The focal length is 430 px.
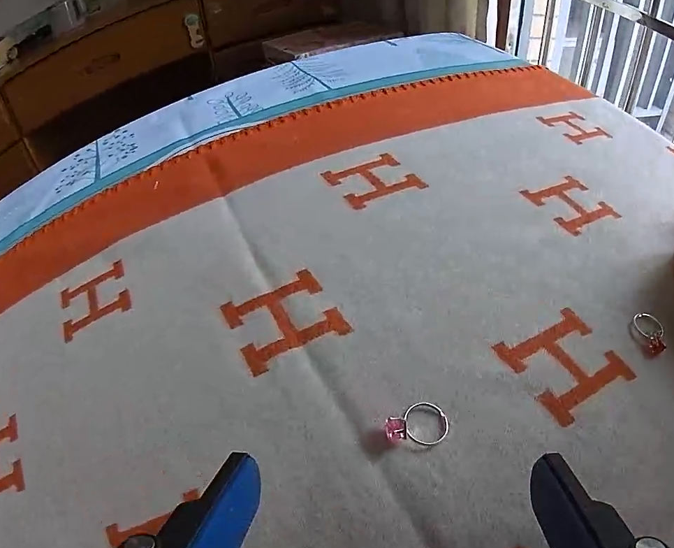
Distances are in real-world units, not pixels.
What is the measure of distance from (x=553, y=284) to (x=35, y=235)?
35.1 cm

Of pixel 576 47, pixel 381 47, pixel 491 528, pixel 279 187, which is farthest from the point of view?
pixel 576 47

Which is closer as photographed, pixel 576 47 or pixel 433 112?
pixel 433 112

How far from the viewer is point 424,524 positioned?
12.1 cm

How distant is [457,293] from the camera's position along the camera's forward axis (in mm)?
185

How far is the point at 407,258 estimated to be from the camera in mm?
202

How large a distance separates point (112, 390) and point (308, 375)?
9.3 cm

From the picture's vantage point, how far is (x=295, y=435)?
14.9 cm

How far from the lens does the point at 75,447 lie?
15.5 cm

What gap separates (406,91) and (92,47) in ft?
2.747

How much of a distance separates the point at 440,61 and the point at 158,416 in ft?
1.304

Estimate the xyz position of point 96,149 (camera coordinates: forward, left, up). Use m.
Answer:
(0.359, 0.234, 0.129)

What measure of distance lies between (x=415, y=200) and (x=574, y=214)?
0.091 meters

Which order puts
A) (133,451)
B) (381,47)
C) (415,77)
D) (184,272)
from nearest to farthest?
(133,451)
(184,272)
(415,77)
(381,47)

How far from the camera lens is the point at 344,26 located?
0.865 meters

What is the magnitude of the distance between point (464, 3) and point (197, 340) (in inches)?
27.38

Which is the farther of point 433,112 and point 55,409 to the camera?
point 433,112

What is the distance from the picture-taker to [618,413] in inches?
5.35

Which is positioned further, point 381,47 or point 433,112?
point 381,47

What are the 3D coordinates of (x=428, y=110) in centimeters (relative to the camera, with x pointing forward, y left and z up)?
(30.7, -6.5, 12.6)

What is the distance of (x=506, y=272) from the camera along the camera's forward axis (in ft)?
0.624

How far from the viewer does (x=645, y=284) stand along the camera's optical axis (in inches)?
6.99

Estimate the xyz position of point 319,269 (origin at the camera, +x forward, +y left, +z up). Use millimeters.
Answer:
(204, 8, 2)
